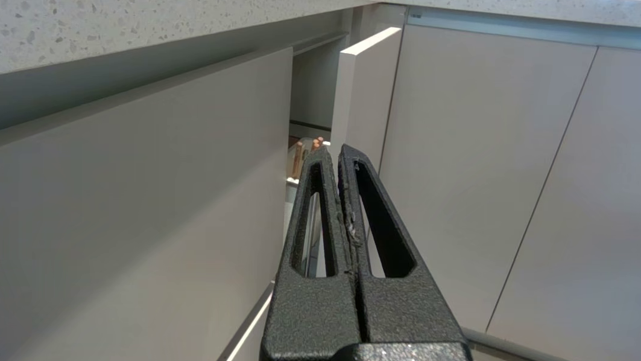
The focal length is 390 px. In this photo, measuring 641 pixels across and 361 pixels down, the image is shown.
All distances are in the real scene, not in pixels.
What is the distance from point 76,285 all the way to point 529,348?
101.3cm

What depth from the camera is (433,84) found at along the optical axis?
29.55 inches

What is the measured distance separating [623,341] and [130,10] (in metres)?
1.080

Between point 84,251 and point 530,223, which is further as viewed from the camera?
point 530,223

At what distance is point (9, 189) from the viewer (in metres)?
0.171

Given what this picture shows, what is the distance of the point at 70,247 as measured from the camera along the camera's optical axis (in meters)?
0.212

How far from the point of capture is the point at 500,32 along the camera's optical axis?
2.236 ft

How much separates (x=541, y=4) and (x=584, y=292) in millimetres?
587

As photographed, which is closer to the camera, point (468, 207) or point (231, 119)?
point (231, 119)

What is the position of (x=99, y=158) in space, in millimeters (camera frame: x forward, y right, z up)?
(214, -125, 12)

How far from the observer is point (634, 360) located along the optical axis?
87.5cm

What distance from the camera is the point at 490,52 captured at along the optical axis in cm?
69.9

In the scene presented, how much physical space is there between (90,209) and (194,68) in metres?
0.135

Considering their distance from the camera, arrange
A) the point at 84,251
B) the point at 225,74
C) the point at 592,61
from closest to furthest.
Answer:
1. the point at 84,251
2. the point at 225,74
3. the point at 592,61

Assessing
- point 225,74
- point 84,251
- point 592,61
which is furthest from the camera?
point 592,61

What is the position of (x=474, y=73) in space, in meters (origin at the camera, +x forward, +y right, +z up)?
(0.722, 0.274, 0.193)

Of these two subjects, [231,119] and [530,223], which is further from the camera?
[530,223]

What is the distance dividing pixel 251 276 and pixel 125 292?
9.11 inches

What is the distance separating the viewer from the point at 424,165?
2.710ft

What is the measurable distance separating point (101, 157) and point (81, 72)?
47 millimetres

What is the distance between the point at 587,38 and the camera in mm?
650

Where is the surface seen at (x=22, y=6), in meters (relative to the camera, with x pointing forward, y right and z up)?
(0.135, -0.108, 0.063)

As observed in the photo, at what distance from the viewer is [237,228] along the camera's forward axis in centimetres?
41.6
